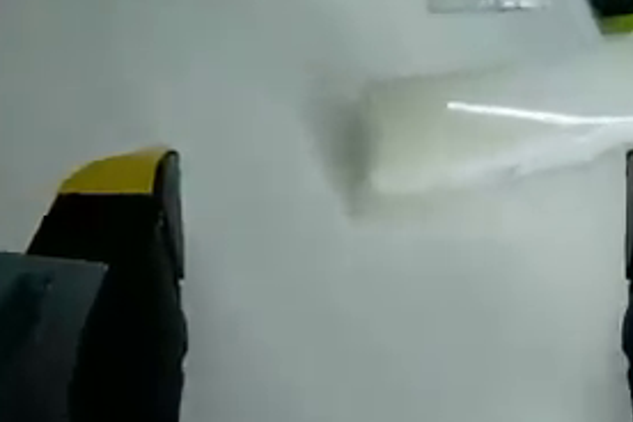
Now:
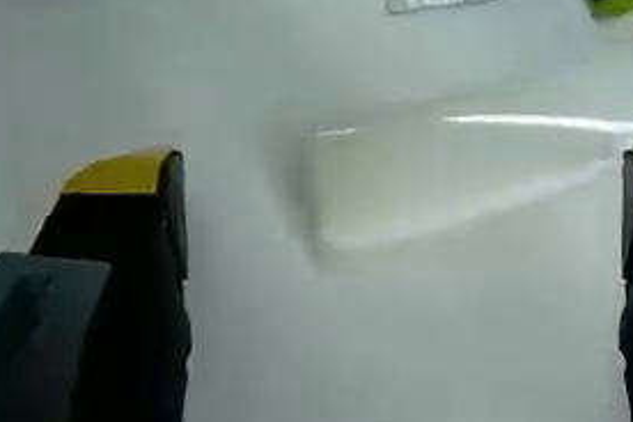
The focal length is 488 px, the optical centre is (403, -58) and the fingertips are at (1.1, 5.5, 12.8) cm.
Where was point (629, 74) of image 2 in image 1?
[629, 71]
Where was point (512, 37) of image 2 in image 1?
[532, 41]
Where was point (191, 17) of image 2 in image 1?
out of view
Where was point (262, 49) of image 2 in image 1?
[313, 30]
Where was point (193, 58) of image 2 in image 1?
[245, 33]
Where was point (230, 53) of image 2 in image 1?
[282, 32]
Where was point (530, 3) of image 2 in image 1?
[548, 16]
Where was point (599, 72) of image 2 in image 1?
[606, 67]
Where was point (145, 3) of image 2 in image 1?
out of view
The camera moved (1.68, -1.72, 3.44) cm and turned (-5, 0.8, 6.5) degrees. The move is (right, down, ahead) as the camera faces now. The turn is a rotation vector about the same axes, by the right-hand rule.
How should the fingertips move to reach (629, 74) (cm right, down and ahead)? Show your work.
Match in image 1: (629, 71)
Lens distortion: noticeable, but triangulation still works here
With the camera's turn undone = (629, 71) rotated by (5, -0.8, -6.5) degrees = (628, 1)
Parallax in y = 1 - 74 = -73 px
Pixels from centre = 1 - (-58) = 59 px
Depth = (focal length * move down - pixels from centre * move ahead) / parallax = (488 * (-1.72) - 59 * 3.44) / (-73) = (-839.36 - 202.96) / (-73) = -1042.32 / (-73) = 14.3 cm
Right of the camera ≈ 7.4 cm
Down from the camera ≈ 4.3 cm
Offset = (right, down, depth) - fingertips = (7.4, 4.3, 14.3) - (1.1, 5.5, 12.8) = (6.3, -1.2, 1.5) cm
Between the fingers? no
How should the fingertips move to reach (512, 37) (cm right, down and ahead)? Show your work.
Match in image 1: (532, 41)
Lens distortion: small
With the camera's turn undone = (532, 41) rotated by (5, -0.8, -6.5) degrees = (531, -17)
Parallax in y = -17 - 37 = -54 px
Pixels from centre = -17 - (-58) = 41 px
Depth = (focal length * move down - pixels from centre * move ahead) / parallax = (488 * (-1.72) - 41 * 3.44) / (-54) = (-839.36 - 141.04) / (-54) = -980.4 / (-54) = 18.2 cm
Right of the camera ≈ 4.2 cm
Down from the camera ≈ 3.6 cm
Offset = (right, down, depth) - fingertips = (4.2, 3.6, 18.2) - (1.1, 5.5, 12.8) = (3.1, -1.9, 5.4) cm
Between the fingers? no
